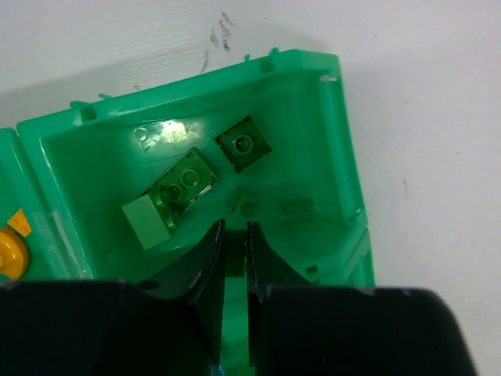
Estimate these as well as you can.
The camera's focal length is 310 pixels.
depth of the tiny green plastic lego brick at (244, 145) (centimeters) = 21
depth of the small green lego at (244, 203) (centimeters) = 24
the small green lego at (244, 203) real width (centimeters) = 2
